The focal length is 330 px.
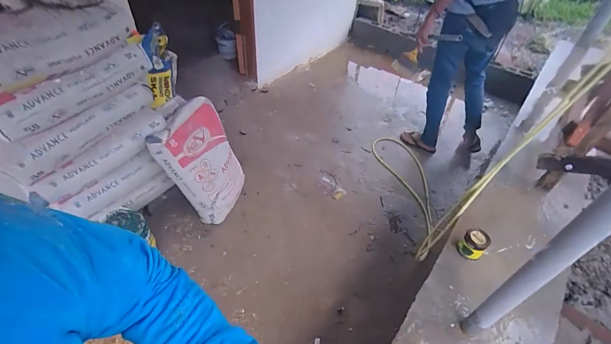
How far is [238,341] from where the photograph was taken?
35.0cm

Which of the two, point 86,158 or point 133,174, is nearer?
point 86,158

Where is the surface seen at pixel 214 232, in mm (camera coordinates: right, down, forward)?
(-455, 300, 1623)

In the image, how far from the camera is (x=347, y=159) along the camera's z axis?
2075 millimetres

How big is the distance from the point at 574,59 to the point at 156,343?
286.1 centimetres

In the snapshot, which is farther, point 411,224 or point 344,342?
point 411,224

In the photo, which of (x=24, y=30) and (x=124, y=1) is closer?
(x=24, y=30)

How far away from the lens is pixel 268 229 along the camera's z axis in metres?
1.658

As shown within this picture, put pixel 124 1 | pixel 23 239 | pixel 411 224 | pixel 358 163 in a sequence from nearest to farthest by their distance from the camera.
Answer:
pixel 23 239 < pixel 124 1 < pixel 411 224 < pixel 358 163

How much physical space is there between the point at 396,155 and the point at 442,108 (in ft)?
1.302

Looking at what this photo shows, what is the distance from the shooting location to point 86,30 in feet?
3.317

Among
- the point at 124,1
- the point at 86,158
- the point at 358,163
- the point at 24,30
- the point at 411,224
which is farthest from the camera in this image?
the point at 358,163

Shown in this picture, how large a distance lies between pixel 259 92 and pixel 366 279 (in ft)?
5.206

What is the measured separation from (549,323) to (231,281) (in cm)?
116.4

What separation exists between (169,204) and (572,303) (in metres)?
1.813

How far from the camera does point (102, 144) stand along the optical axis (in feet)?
4.032

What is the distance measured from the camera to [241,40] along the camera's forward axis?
2325 mm

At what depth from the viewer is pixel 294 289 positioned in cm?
143.8

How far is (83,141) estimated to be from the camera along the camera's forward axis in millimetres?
1165

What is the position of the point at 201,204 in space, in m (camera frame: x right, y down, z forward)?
(-0.496, 0.157, 1.549)

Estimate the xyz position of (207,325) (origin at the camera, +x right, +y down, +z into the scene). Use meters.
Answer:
(-0.107, 0.168, 0.356)

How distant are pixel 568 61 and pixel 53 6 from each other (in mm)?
2839

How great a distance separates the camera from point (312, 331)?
4.311 ft
